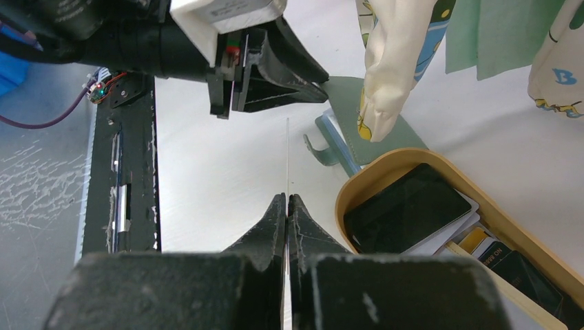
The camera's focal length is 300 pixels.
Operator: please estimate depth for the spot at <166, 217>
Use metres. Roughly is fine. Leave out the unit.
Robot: 0.36
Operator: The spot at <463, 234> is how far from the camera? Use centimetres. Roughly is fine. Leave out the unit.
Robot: 22
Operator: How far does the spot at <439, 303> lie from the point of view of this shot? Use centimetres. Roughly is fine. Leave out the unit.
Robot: 3
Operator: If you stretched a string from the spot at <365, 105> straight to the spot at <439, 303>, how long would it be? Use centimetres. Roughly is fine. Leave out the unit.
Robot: 14
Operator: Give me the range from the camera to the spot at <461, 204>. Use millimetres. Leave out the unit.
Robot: 225
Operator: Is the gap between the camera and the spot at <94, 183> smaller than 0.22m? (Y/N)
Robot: N.
